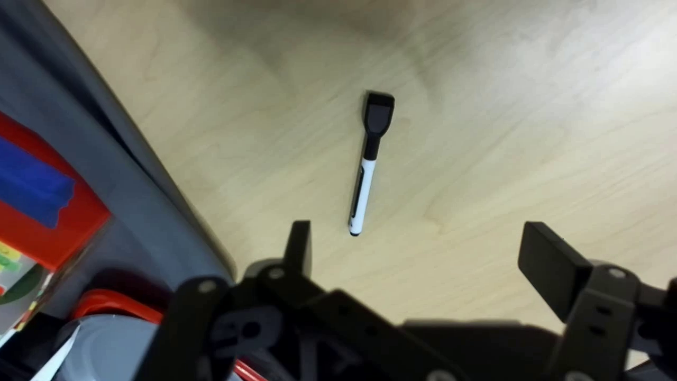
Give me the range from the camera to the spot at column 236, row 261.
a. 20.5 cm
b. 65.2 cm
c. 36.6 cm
c
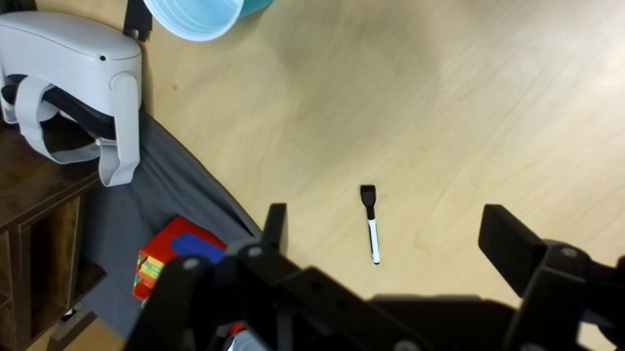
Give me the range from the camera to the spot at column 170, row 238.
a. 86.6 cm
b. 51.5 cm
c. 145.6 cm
b
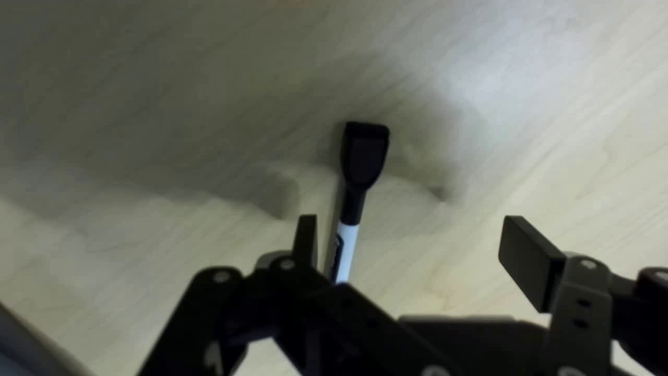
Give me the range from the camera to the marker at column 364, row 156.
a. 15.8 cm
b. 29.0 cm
a
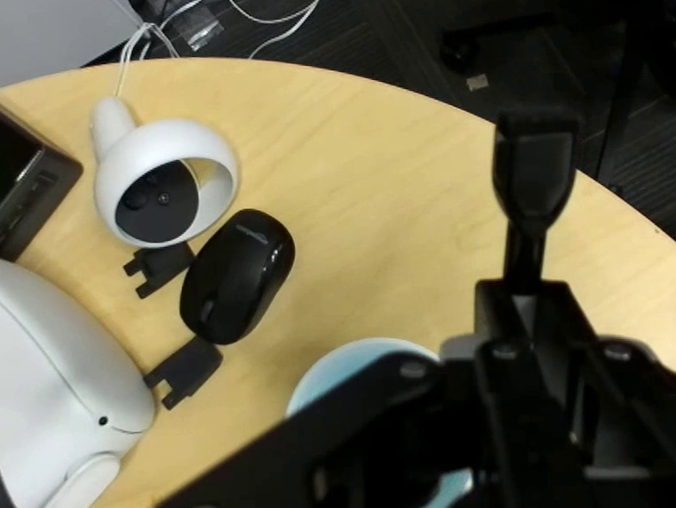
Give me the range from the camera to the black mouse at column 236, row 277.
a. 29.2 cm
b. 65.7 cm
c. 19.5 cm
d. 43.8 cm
d
